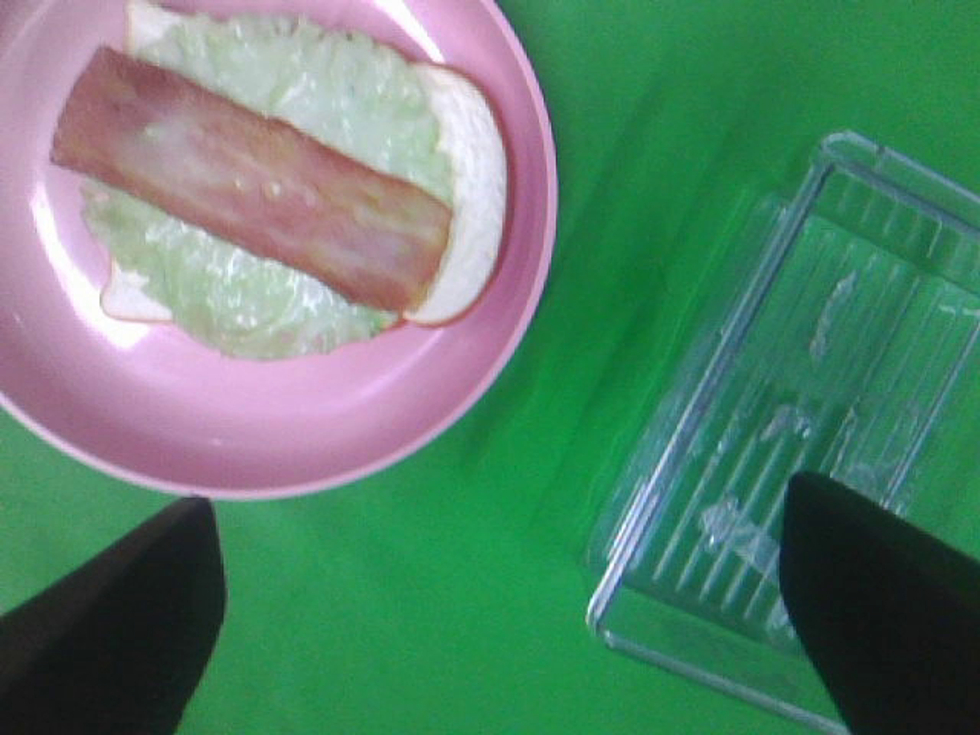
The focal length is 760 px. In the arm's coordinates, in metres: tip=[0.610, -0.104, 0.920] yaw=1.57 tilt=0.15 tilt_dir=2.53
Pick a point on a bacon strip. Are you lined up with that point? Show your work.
Bacon strip: pixel (236, 172)
Spot straight below the gripper: (443, 321)
Error right in the picture ≈ -0.068 m
Error up in the picture ≈ 0.051 m
Picture right, in the arm's axes = (cos(yaw), sin(yaw)) = (cos(1.57), sin(1.57)) = (0.001, 1.000)
Picture up, in the arm's axes = (-sin(yaw), cos(yaw)) = (-1.000, 0.001)
Move = error right × picture right + error up × picture up = -0.068 × (0.001, 1.000) + 0.051 × (-1.000, 0.001) = (-0.051, -0.068) m
Target = tip + move = (0.610, -0.104) + (-0.051, -0.068) = (0.559, -0.172) m
Length of the move = √((-0.051)² + (-0.068)²) = 0.085 m
Lined up (within 0.02 m)? 0.085 ≥ 0.02, so no
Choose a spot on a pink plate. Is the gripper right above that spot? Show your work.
Pink plate: pixel (175, 417)
Spot straight below the gripper: (443, 321)
Error right in the picture ≈ -0.095 m
Error up in the picture ≈ -0.036 m
Picture right, in the arm's axes = (cos(yaw), sin(yaw)) = (cos(1.57), sin(1.57)) = (0.001, 1.000)
Picture up, in the arm's axes = (-sin(yaw), cos(yaw)) = (-1.000, 0.001)
Move = error right × picture right + error up × picture up = -0.095 × (0.001, 1.000) + (-0.036) × (-1.000, 0.001) = (0.036, -0.095) m
Target = tip + move = (0.610, -0.104) + (0.036, -0.095) = (0.646, -0.199) m
Length of the move = √(0.036² + (-0.095)²) = 0.102 m
Lined up (within 0.02 m)? 0.102 ≥ 0.02, so no
